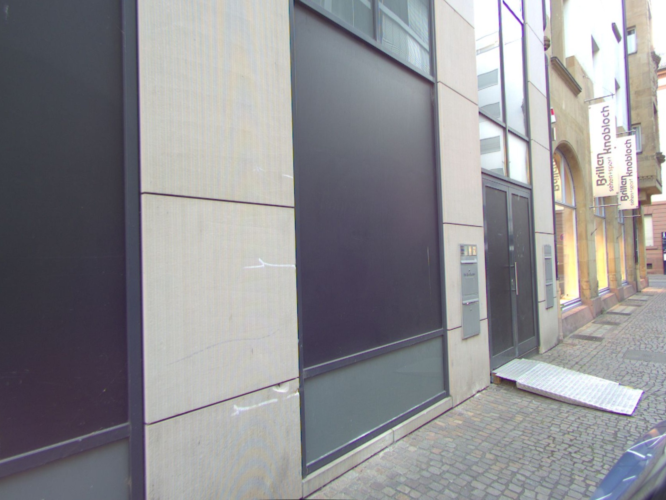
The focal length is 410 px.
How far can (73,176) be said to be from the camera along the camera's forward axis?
1.64m

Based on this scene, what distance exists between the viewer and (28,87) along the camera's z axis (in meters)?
1.56

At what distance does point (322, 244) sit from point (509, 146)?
399 cm

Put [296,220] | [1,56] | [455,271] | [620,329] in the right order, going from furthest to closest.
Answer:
1. [620,329]
2. [455,271]
3. [296,220]
4. [1,56]

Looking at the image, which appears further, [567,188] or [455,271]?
[567,188]

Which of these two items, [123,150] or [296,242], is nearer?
[123,150]

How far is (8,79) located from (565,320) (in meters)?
8.49

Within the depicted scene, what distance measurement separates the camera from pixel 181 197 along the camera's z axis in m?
1.99

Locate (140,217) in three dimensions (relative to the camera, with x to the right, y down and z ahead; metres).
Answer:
(-0.89, -0.15, 1.85)

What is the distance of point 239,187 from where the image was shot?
226 centimetres

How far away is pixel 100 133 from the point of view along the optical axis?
5.67ft

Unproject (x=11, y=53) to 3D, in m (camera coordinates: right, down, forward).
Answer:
(-1.23, -0.72, 1.50)

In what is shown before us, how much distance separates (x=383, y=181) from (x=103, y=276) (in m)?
2.24

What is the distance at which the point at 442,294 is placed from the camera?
4.08 m

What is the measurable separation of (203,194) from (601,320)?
9928 mm

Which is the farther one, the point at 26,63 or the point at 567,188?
the point at 567,188

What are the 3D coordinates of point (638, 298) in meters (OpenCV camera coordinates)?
(9.46, 1.43, 13.45)

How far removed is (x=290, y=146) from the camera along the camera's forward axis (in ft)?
8.37

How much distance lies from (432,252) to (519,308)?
91.2 inches

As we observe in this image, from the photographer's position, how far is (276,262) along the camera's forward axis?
2.43 metres

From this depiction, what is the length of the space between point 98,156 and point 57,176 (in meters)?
0.19

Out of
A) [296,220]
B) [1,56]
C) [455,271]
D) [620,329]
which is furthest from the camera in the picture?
[620,329]

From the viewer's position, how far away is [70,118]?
64.1 inches
